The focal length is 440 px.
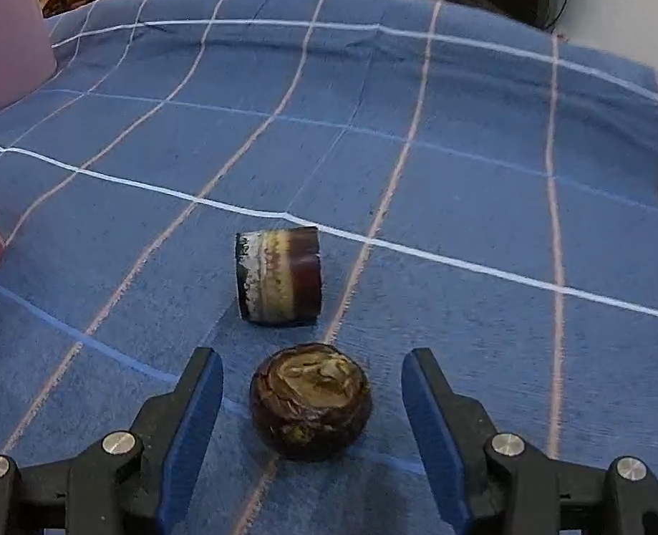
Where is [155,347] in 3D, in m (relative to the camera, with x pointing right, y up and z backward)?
(-0.065, -0.031, -0.156)

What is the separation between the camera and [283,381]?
126mm

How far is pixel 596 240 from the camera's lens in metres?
0.200

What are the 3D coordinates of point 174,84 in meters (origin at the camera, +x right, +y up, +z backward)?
(-0.119, 0.140, -0.304)

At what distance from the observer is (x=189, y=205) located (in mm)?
211

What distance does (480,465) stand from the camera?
0.228ft

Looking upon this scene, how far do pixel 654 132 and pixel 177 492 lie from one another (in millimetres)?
322

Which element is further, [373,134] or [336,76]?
[336,76]

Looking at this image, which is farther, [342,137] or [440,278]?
[342,137]

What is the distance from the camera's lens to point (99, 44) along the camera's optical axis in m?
0.353

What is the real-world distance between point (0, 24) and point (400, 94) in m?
0.368

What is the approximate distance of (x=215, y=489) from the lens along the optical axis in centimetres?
12.1

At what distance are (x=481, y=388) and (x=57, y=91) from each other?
399mm

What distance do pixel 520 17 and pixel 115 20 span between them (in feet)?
4.722

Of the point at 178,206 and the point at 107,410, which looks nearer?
the point at 107,410

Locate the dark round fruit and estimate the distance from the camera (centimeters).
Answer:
(310, 411), 12.0 centimeters

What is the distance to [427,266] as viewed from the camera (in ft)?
0.614

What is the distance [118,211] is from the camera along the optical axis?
20.8 cm
